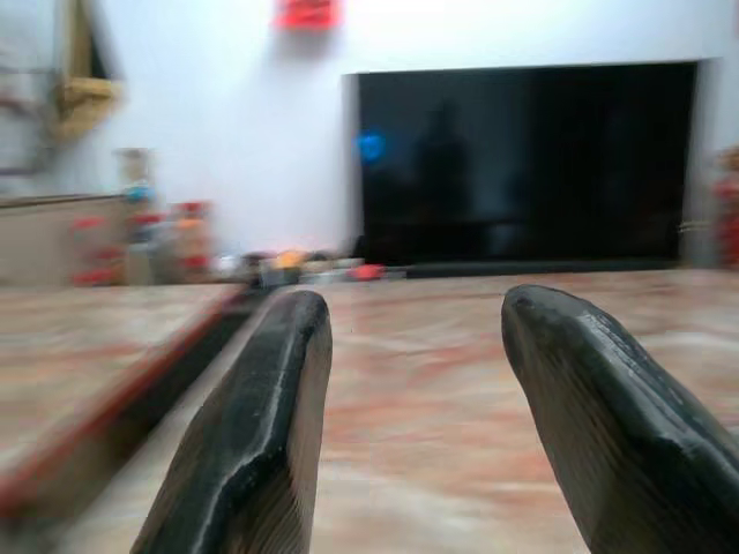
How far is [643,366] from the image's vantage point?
2.56 inches

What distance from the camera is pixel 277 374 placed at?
0.07 metres

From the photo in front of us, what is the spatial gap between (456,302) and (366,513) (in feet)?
1.71

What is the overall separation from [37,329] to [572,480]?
892 millimetres

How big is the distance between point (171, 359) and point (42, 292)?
572 millimetres

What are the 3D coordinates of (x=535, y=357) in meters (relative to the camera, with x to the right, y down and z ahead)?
(0.030, 0.015, 0.085)

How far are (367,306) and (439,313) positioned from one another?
12.5 cm

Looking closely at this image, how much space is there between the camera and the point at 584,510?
2.79 inches

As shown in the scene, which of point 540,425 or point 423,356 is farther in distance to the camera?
point 423,356

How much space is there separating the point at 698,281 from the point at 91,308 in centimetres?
111.6

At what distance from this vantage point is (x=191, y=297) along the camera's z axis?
2.862ft

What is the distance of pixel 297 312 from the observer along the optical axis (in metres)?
0.09

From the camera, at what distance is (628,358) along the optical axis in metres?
0.07

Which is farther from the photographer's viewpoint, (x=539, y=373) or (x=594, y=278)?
(x=594, y=278)

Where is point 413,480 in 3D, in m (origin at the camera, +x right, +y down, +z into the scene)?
(0.031, 0.139, 0.318)

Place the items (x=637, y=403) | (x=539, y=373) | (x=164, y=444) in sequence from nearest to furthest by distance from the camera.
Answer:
(x=637, y=403)
(x=539, y=373)
(x=164, y=444)

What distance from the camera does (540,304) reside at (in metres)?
0.09

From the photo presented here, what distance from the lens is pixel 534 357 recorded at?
0.09 metres

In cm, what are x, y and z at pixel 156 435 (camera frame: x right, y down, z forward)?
(-18.1, 13.6, 39.7)

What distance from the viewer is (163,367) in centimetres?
53.7

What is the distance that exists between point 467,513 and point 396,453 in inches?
3.08

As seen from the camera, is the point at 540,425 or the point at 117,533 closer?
the point at 540,425

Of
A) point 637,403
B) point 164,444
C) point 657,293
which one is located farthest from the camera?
point 657,293
